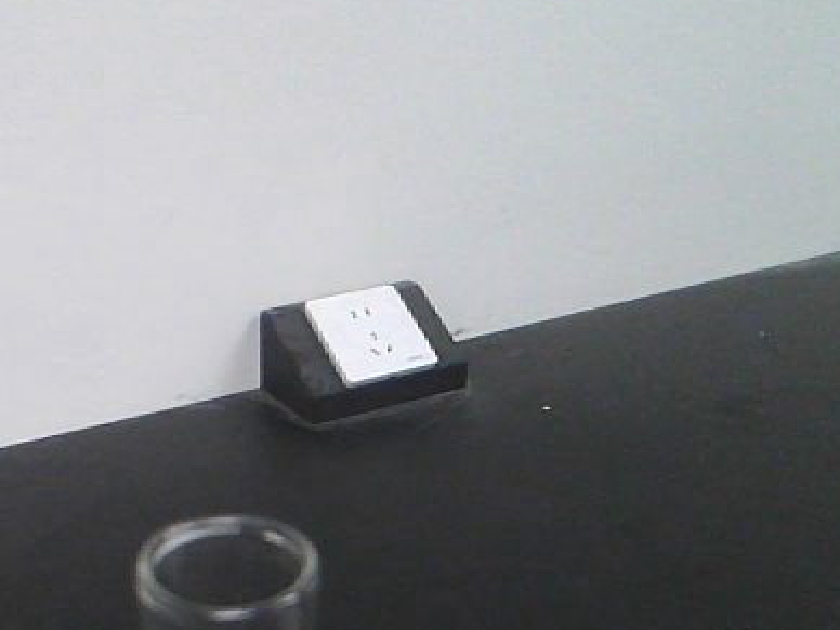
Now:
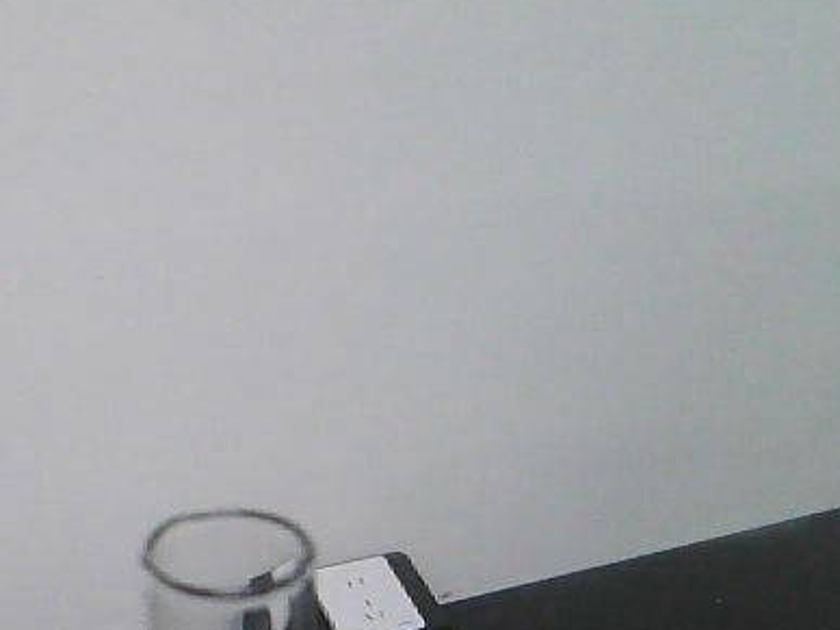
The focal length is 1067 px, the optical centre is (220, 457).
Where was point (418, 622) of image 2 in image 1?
[430, 357]
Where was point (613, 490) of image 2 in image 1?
[651, 214]
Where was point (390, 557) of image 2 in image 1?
[400, 287]
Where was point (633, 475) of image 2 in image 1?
[674, 196]
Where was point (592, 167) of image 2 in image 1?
out of view
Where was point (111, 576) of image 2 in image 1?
[81, 305]
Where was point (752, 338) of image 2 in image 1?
[823, 34]
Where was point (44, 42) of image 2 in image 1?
out of view
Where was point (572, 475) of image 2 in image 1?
[607, 195]
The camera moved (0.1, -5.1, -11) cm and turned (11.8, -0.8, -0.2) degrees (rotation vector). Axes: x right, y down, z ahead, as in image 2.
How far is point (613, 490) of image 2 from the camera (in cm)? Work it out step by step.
In image 1: (651, 214)
Lens distortion: small
Corrected for the turn = (651, 214) rotated by (-11.8, 0.8, 0.2) degrees = (658, 439)
Disparity in y = 439 - 490 = -51 px
Pixels from centre = 439 - 457 = -18 px
Depth = (focal length × move down - pixels from centre × move ahead) / disparity = (1067 × (-5.1) - (-18) × (-11)) / (-51) = (-5441.7 - 198) / (-51) = -5639.7 / (-51) = 110.6 cm
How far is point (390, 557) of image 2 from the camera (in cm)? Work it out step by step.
In image 1: (400, 287)
Lens distortion: small
Corrected for the turn = (400, 287) rotated by (-11.8, 0.8, 0.2) degrees = (413, 509)
Disparity in y = 509 - 557 = -48 px
Pixels from centre = 509 - 457 = 52 px
Depth = (focal length × move down - pixels from centre × move ahead) / disparity = (1067 × (-5.1) - 52 × (-11)) / (-48) = (-5441.7 - (-572)) / (-48) = -4869.7 / (-48) = 101.5 cm
